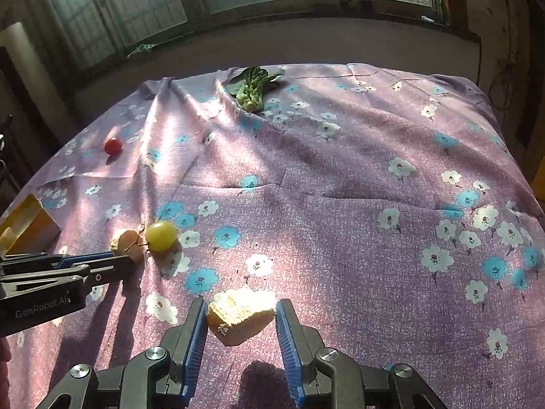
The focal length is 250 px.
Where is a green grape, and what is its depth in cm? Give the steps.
Position in the image: (161, 234)
Edge pixels: (146, 242), (177, 229)
Apparent size = sqrt((177 - 146)**2 + (242 - 229)**2) = 34 px
Physical size ~ 2.7 cm
Distance from the camera = focal length * physical size / apparent size = 250 * 2.7 / 34 = 19.9 cm
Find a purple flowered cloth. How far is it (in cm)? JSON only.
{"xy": [375, 198], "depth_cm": 18.1}
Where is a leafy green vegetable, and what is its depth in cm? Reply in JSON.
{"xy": [248, 86], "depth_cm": 35.3}
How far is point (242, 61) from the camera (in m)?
1.012
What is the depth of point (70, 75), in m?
1.434
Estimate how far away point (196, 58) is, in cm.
107.0
